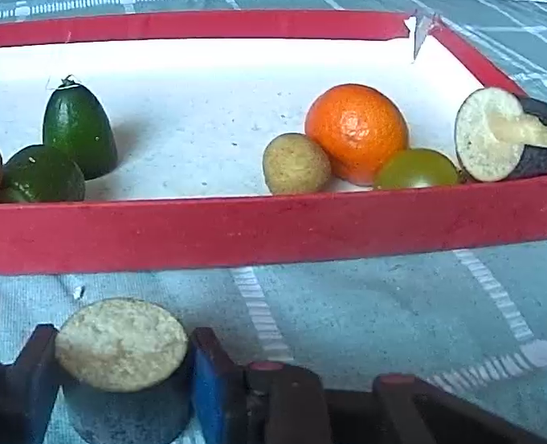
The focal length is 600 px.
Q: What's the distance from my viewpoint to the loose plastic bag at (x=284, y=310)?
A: Not visible.
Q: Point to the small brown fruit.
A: (x=295, y=165)
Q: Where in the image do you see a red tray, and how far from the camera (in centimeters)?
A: (x=185, y=232), 19.2 centimeters
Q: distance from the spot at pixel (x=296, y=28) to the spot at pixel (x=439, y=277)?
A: Roughly 20.1 centimeters.
